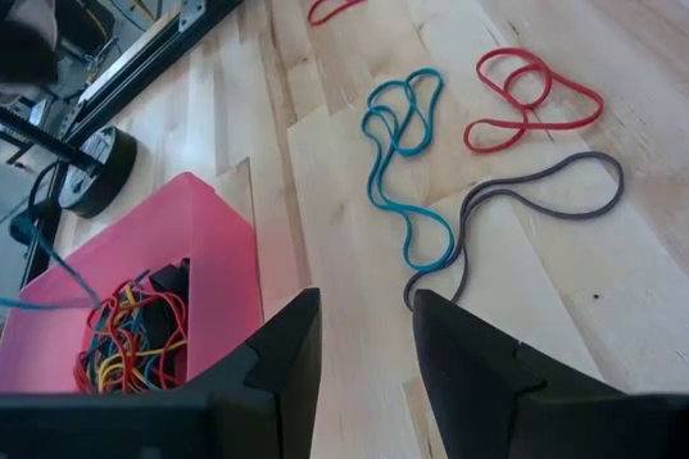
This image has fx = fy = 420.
Question: What's the left-right separation from the fingertips to the bright pink translucent bin located at x=37, y=357?
(A) right 282 millimeters (B) left 282 millimeters
Answer: B

Question: In its own camera frame, must the tool tip rise or drop to point straight at the bright pink translucent bin located at x=37, y=357?
(A) up (B) down
Answer: B

Question: After a 180 millimeters push forward along its pointing axis, is the end effector still shy of the bright pink translucent bin located at x=37, y=357?
(A) Yes (B) No
Answer: A

